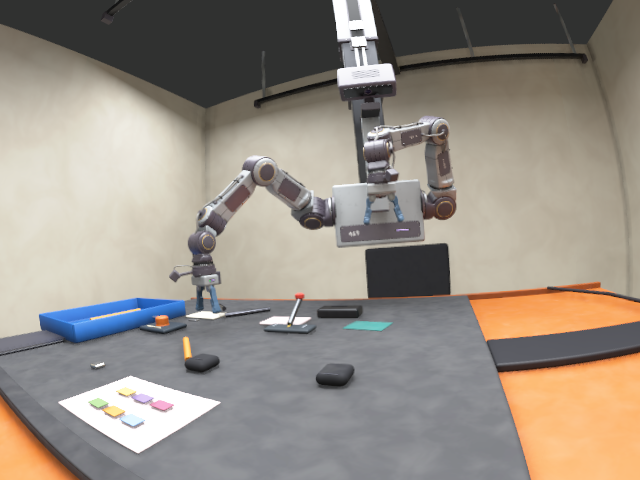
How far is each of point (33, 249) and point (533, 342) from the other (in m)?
2.502

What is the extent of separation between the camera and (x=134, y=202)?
2420mm

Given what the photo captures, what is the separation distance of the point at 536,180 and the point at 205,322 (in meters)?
2.515

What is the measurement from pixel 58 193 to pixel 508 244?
3.352m

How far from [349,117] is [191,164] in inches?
64.96

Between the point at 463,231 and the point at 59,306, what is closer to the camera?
the point at 59,306

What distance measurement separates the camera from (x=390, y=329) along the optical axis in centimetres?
76.9

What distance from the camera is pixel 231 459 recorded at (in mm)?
279

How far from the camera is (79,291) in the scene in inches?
73.54

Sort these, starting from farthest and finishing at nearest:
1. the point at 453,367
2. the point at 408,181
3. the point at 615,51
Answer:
the point at 615,51
the point at 408,181
the point at 453,367

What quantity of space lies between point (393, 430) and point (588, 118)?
2993 mm

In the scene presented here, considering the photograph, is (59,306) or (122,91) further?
(122,91)

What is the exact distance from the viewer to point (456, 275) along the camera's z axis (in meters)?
2.430

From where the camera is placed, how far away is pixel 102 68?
6.626 ft

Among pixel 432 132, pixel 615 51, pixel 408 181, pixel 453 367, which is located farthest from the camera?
pixel 615 51

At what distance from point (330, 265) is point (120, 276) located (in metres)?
1.761

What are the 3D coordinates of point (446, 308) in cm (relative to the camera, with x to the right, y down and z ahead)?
(38.3, 20.7, 92.5)

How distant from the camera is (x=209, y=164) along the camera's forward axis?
10.820 ft

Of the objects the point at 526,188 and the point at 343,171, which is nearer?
the point at 526,188

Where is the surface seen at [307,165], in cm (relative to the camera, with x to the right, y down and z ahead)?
(-11.2, -66.9, 288.5)

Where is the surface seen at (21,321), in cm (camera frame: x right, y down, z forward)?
(-187.7, 51.3, 140.3)

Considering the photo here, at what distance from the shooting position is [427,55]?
2.466 metres

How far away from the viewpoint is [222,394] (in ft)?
1.468
